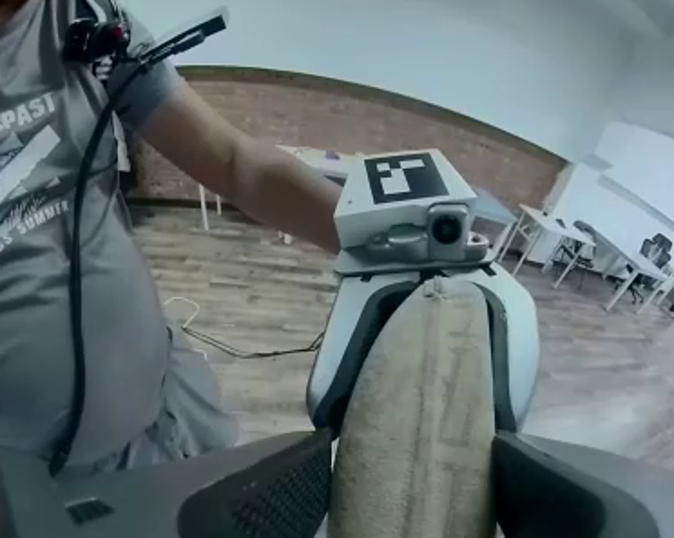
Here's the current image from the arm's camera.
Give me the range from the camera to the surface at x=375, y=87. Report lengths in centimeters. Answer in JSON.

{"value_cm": 253.4}

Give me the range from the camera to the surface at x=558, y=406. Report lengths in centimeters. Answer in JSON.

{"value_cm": 151.5}

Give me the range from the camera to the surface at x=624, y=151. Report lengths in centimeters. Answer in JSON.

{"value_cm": 236.3}

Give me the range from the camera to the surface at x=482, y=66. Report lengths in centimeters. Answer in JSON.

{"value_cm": 225.4}

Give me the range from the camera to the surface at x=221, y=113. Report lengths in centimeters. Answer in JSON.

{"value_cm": 279.4}

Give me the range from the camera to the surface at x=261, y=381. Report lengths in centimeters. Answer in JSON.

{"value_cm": 164.6}

